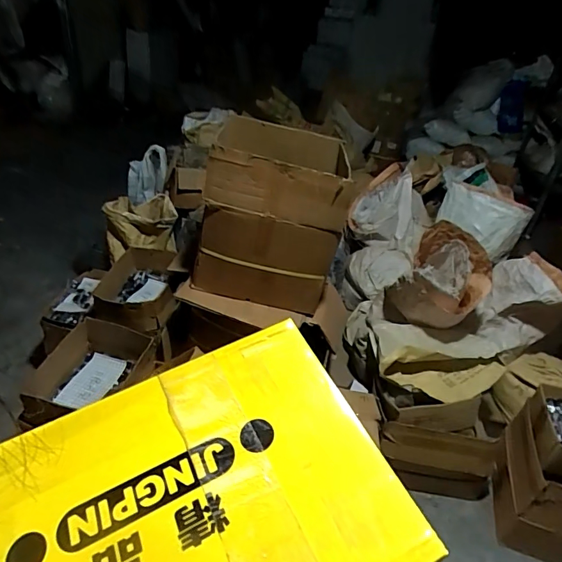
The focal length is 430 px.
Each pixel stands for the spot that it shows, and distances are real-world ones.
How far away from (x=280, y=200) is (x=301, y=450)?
93.7 cm

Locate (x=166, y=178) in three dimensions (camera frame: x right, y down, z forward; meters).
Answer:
(-0.521, -0.466, 1.950)

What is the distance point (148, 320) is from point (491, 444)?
1.158m

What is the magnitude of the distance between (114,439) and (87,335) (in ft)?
4.122

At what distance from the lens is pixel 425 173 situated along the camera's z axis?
243.2cm

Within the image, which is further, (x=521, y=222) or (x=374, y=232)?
(x=374, y=232)

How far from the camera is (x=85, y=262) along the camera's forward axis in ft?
6.584

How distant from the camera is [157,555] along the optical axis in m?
0.219

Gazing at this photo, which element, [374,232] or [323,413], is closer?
[323,413]

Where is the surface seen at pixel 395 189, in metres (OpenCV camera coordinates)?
(0.558, -0.448, 2.098)

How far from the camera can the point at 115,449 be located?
10.16 inches

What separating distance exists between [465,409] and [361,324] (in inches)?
23.70

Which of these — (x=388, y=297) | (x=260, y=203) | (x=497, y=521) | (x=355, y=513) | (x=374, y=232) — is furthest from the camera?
(x=374, y=232)

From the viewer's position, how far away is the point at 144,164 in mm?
1930

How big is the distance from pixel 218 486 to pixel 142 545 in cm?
4.6

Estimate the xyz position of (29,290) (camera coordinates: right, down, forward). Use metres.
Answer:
(-1.201, 0.044, 2.055)

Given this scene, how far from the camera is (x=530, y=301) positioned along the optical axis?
4.760ft

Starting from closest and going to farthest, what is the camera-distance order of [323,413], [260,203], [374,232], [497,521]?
[323,413]
[260,203]
[497,521]
[374,232]

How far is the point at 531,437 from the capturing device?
1.344m

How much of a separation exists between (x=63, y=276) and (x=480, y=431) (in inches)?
75.37

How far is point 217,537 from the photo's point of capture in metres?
0.221

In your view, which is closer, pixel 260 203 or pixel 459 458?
pixel 260 203

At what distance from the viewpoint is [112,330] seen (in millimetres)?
1398
